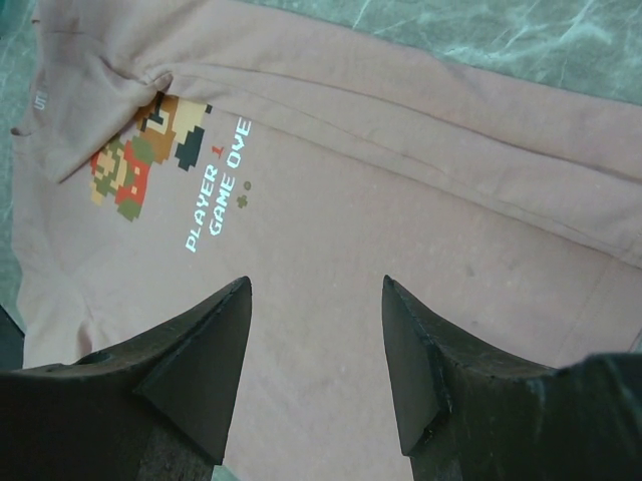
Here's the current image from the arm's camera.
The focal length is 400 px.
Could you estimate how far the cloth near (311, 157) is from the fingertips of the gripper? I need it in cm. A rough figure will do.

16 centimeters

